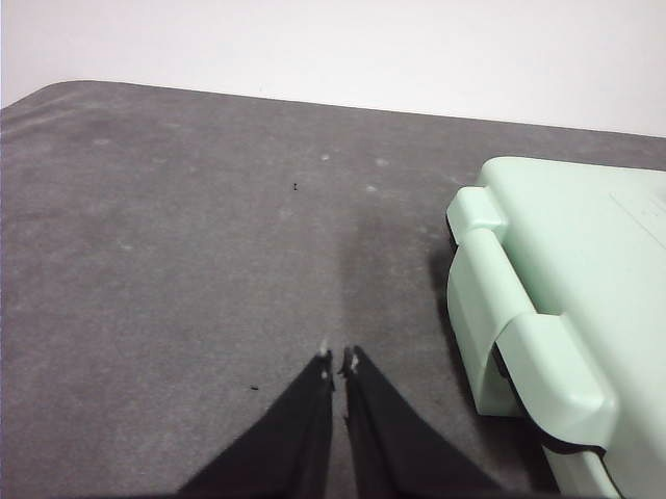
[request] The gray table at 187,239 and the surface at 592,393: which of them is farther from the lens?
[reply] the gray table at 187,239
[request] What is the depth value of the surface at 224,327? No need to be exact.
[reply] approximately 29 centimeters
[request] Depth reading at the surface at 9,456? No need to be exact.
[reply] approximately 21 centimeters
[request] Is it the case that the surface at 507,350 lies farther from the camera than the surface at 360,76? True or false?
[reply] false
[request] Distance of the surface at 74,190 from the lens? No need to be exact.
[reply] approximately 40 centimeters
